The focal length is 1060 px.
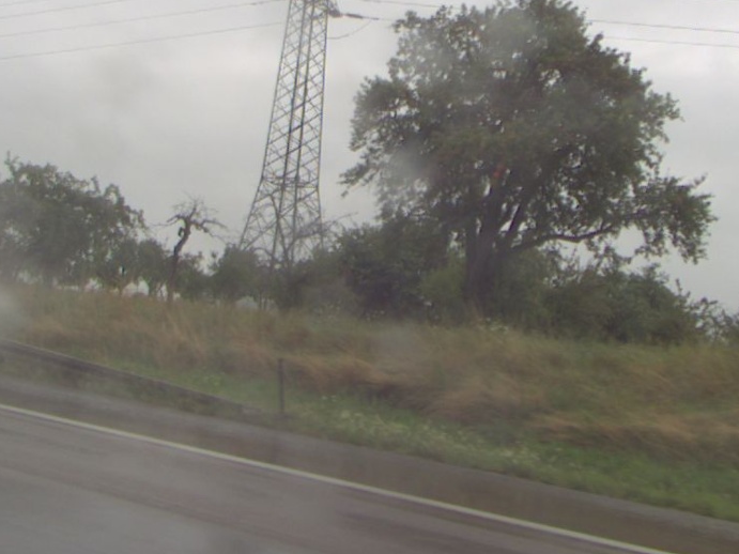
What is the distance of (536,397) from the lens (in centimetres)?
1727

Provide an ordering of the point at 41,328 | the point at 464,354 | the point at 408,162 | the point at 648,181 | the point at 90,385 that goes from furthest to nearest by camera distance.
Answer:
the point at 408,162, the point at 648,181, the point at 41,328, the point at 464,354, the point at 90,385

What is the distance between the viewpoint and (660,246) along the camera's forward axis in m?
41.8

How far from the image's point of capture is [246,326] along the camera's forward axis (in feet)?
72.9

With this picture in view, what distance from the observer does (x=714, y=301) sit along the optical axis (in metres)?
54.6

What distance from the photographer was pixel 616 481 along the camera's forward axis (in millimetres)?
13716

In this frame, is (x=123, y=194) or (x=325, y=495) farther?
(x=123, y=194)

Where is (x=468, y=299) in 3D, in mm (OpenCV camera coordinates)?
(3740, 857, 40156)

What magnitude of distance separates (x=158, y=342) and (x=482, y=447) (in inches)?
360

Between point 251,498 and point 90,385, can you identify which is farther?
point 90,385

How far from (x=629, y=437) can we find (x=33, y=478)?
1057cm

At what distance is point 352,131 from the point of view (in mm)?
42026

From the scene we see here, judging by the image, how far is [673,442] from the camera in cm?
1590

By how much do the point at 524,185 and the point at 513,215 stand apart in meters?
1.99

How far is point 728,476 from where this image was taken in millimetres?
15144

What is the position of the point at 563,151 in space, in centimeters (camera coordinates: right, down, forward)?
(668, -415, 3712)

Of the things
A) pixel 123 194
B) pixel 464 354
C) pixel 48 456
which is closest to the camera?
pixel 48 456

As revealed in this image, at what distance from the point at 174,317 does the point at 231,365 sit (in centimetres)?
259

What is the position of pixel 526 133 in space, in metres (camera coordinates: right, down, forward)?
(4.90, -4.32, 33.50)

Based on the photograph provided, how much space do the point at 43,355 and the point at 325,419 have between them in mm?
5703

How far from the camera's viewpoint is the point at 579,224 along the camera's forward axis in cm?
4195

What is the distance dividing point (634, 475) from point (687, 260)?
88.0ft

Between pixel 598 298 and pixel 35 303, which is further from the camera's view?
pixel 598 298
